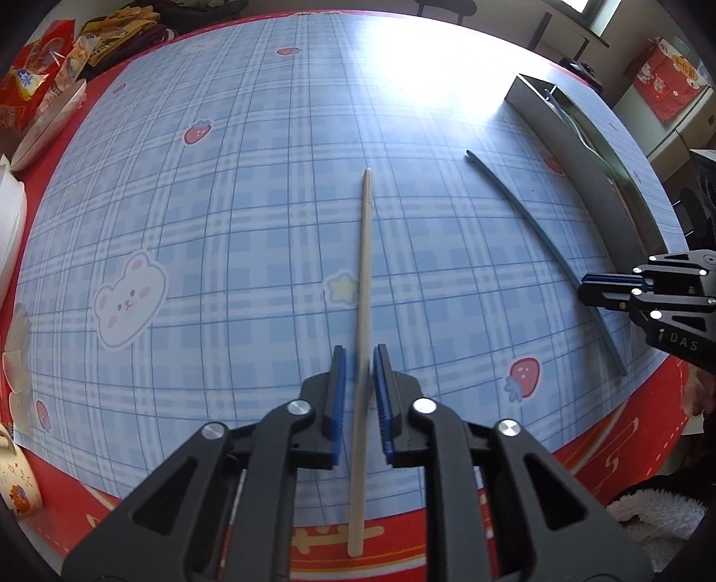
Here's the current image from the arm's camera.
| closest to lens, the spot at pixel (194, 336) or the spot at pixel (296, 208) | the spot at pixel (194, 336) |
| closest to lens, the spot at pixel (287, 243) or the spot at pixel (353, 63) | the spot at pixel (287, 243) |
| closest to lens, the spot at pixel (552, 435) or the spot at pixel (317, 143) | the spot at pixel (552, 435) |
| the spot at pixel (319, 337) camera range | 13.3 centimeters |
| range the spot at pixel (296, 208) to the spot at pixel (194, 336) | 9.2 centimeters |
